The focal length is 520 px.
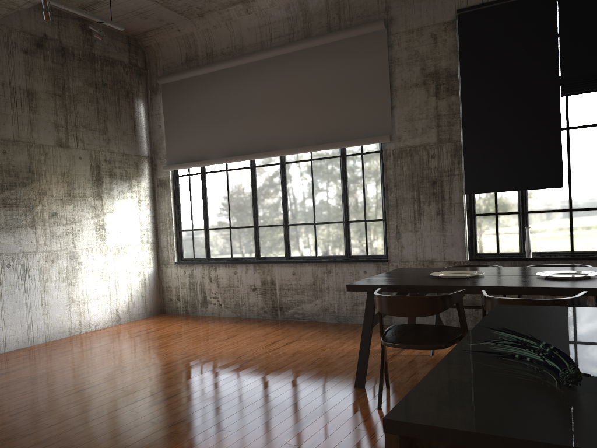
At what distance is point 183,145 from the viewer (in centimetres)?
957

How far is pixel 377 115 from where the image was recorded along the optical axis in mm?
7670

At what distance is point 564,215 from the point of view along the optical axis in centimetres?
665

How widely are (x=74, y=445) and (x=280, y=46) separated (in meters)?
6.52

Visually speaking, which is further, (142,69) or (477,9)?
(142,69)

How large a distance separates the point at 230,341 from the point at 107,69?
17.6 feet

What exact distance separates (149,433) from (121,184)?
6.10 meters

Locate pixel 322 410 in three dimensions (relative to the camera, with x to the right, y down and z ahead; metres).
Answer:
(0.21, 1.46, 4.44)

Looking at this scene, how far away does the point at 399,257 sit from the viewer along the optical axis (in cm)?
766

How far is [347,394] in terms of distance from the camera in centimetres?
481

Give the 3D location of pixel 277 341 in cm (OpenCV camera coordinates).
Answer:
(-29, 139, 715)

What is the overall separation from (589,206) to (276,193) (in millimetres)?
4664

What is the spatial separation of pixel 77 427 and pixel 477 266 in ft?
15.3

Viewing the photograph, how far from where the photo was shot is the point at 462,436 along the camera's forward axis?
0.85m

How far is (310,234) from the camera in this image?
27.9 ft

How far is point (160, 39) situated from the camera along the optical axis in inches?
377

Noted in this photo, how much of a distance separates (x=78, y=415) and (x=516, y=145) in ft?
19.7

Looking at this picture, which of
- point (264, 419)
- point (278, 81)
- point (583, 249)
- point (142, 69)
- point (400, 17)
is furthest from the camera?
point (142, 69)

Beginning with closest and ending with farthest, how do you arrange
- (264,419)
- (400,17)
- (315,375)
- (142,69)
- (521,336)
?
(521,336)
(264,419)
(315,375)
(400,17)
(142,69)

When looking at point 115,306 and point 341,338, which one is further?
point 115,306

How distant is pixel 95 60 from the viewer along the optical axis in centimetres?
890

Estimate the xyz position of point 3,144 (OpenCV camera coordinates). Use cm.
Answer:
(-426, -138, 747)

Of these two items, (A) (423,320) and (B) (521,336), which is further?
(A) (423,320)
